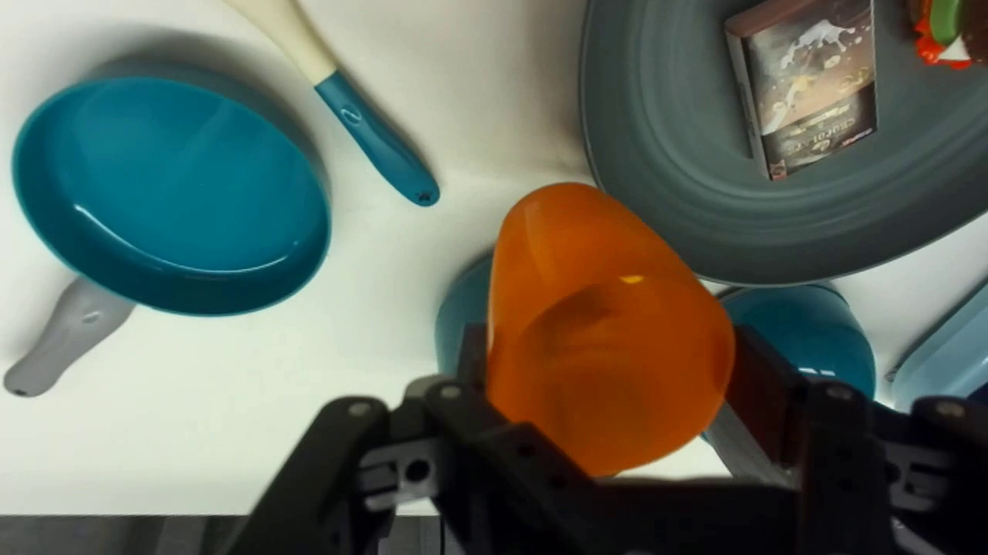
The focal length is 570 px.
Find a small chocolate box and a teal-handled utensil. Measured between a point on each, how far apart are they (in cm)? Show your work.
Small chocolate box: pixel (811, 93), depth ≈ 23.2 cm
Teal-handled utensil: pixel (379, 139), depth ≈ 23.4 cm
Offset across the image ≈ 17.8 cm
Depth offset = 23.4 − 23.2 = 0.2 cm
Total distance = √(offset across the image² + depth offset²) = √(17.8² + 0.2²) = 17.8 cm
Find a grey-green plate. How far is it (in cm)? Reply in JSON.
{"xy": [656, 184], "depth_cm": 26.5}
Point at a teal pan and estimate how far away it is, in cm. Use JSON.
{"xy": [169, 184], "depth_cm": 24.1}
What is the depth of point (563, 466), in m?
0.09
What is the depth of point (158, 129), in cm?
22.4
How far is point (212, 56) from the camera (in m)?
0.21
